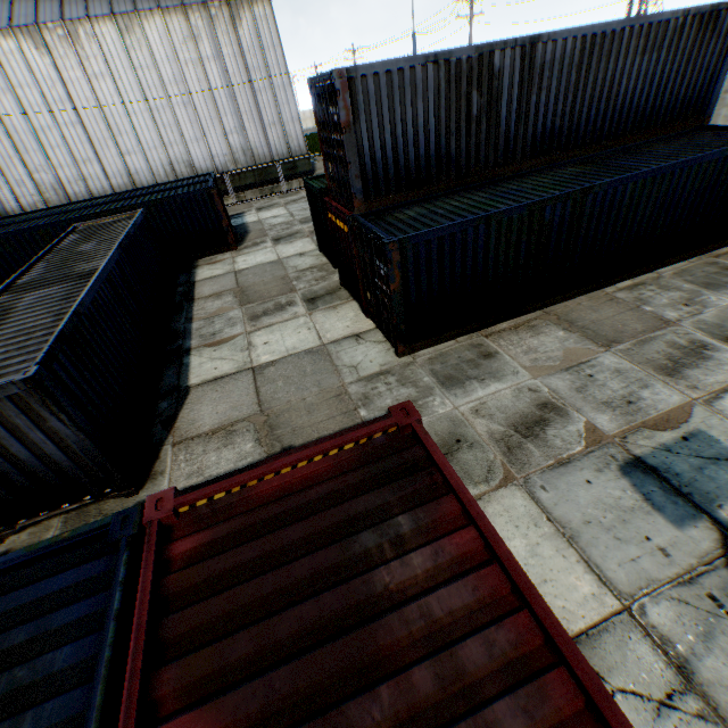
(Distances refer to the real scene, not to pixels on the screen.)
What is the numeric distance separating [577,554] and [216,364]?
929 centimetres

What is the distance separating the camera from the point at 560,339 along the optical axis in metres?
8.98

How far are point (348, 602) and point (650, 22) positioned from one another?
48.3 feet

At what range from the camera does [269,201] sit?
2639 centimetres

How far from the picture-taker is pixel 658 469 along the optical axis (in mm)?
5949

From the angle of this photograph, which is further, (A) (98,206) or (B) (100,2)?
(B) (100,2)

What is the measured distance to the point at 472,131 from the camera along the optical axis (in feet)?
31.0

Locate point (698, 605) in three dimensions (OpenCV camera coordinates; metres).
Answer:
(4.12, 2.97, 4.48)

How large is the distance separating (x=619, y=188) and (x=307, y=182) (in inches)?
407

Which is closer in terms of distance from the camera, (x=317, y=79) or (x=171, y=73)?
(x=317, y=79)

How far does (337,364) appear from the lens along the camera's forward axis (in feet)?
31.2

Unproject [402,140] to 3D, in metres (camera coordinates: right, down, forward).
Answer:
(0.94, -5.52, 8.99)

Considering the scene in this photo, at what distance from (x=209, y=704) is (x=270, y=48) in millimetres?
34533

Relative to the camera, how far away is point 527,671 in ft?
6.77

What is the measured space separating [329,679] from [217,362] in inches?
370

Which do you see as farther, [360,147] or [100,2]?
[100,2]

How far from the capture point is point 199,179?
20.2 m

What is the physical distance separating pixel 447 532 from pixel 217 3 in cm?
3475

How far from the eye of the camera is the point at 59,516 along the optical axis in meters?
6.96

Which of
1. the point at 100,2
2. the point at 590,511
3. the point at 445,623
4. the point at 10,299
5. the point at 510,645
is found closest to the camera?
the point at 510,645

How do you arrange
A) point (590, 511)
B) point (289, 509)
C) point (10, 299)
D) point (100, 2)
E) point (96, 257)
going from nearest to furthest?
point (289, 509), point (590, 511), point (10, 299), point (96, 257), point (100, 2)

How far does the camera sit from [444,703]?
6.60 ft

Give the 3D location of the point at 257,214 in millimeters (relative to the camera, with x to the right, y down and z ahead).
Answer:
(-6976, -9811, 23875)
